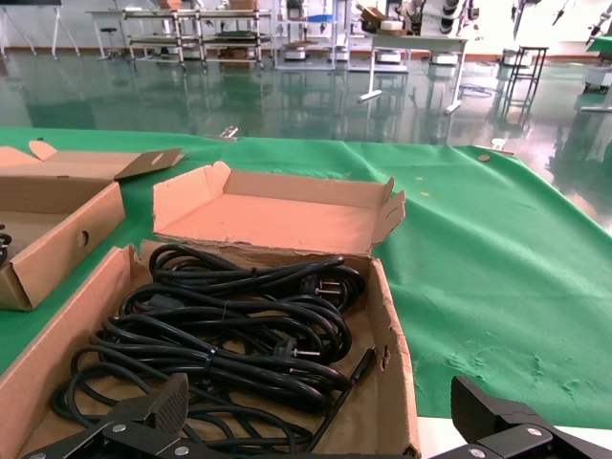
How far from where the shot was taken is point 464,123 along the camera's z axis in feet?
9.296

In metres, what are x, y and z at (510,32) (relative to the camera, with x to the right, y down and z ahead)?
(2.003, -1.973, 3.667)

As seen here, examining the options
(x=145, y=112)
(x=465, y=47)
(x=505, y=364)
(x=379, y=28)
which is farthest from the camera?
(x=145, y=112)

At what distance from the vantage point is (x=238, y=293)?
0.325m

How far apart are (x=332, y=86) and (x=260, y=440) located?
149.02 inches

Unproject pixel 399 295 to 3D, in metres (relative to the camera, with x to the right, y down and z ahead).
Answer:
(0.085, 0.060, 0.350)

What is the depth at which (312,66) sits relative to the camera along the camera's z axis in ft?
13.818

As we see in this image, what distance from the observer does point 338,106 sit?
125.44 inches

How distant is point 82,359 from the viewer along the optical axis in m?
0.272

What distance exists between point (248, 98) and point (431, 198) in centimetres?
321.8

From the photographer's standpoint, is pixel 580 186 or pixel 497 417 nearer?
pixel 497 417

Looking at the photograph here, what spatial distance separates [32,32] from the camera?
187.97 inches

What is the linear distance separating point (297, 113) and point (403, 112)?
85.9cm

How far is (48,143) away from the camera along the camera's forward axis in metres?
0.664

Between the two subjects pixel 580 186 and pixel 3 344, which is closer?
pixel 3 344

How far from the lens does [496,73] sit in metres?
3.928

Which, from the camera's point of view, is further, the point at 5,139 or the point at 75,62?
the point at 75,62

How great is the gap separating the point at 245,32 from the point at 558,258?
4.440 metres

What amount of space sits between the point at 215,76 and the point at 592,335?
14.236 ft

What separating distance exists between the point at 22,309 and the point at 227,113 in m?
2.978

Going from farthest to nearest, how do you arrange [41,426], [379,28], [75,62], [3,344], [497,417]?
[75,62], [379,28], [3,344], [41,426], [497,417]

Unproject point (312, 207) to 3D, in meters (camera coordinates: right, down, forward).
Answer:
(0.006, -0.031, 0.487)

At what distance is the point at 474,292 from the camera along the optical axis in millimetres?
354
